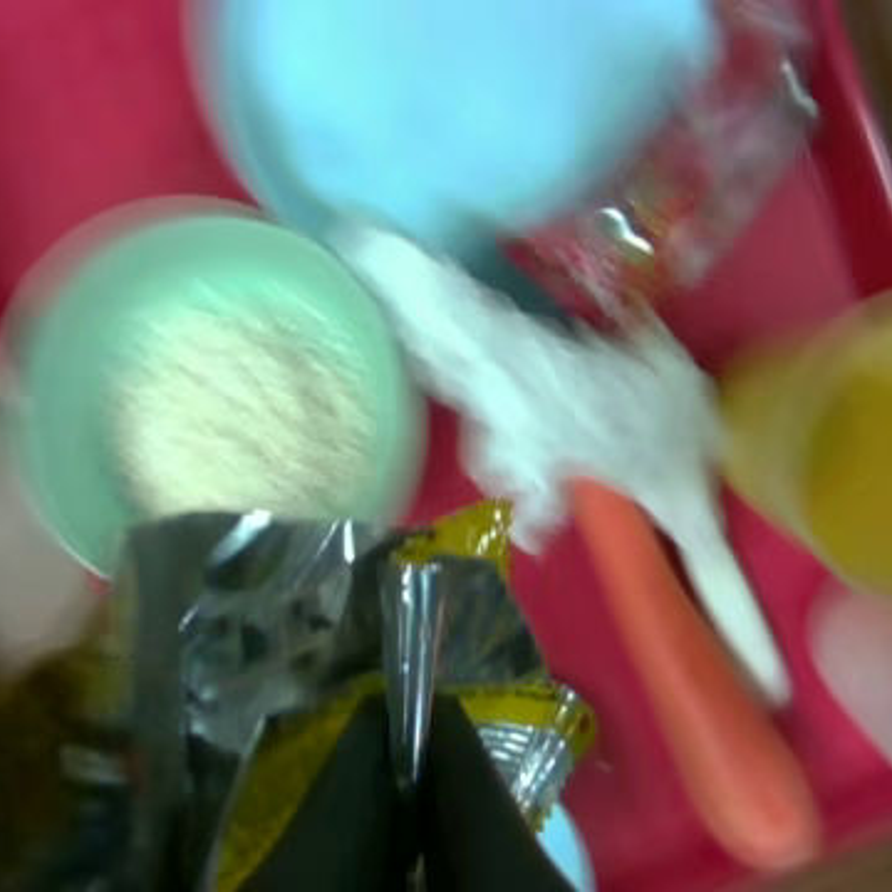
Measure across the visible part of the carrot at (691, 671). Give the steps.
True size ≈ 3.2 cm
Edges: (644, 695), (726, 654)
Size in pixels = √((726 - 644)² + (695 - 654)²) = 92 px
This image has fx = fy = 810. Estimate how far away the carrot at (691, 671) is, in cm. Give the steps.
Distance from the camera = focal length × true size / size in pixels = 810 × 3.2 / 92 = 28.2 cm
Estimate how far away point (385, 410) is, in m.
0.261
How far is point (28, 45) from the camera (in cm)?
26.8
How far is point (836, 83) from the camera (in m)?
0.261
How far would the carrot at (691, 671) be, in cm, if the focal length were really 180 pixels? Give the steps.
Distance from the camera = focal length × true size / size in pixels = 180 × 3.2 / 92 = 6.3 cm
